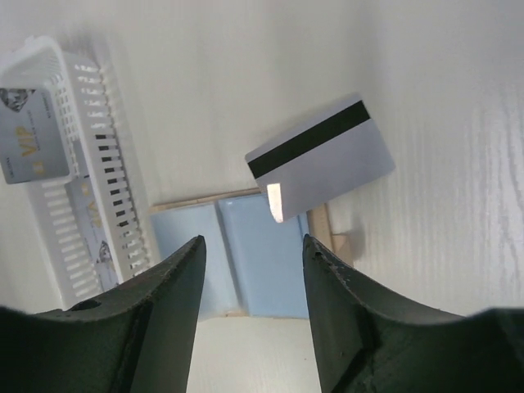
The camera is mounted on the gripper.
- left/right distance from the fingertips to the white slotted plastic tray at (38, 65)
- Left: 0.193 m
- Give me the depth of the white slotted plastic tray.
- Approximately 0.281 m
